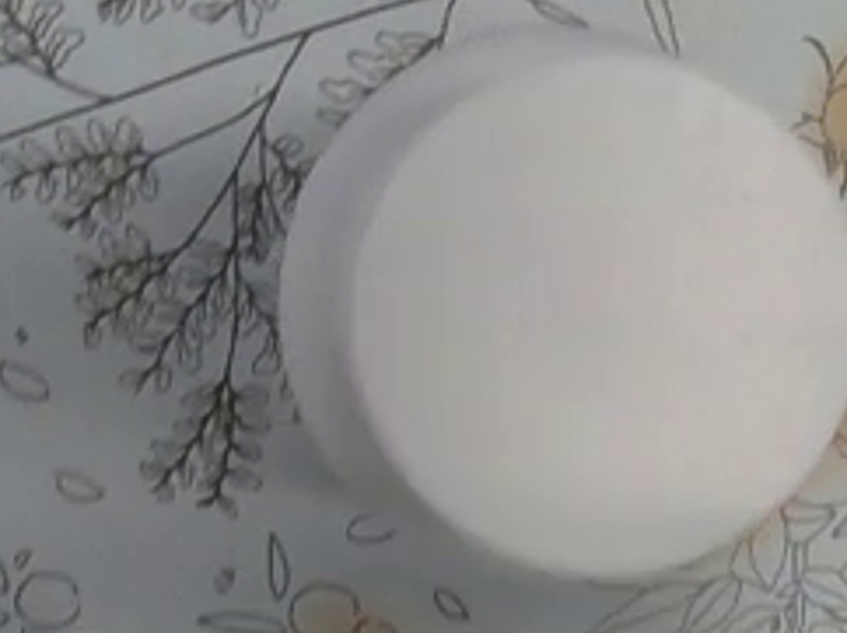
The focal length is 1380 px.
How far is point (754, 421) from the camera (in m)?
0.103
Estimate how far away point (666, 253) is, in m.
0.100
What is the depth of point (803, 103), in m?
0.187
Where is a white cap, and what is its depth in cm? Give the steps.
Pixel: (568, 288)
Edges: (467, 538), (678, 69)
Span in pixels = sqrt((678 - 467)^2 + (538 - 69)^2) = 514 px
Real span ≈ 3.7 cm
Depth = focal length * real span / span in pixels = 1380 * 3.7 / 514 = 9.9 cm
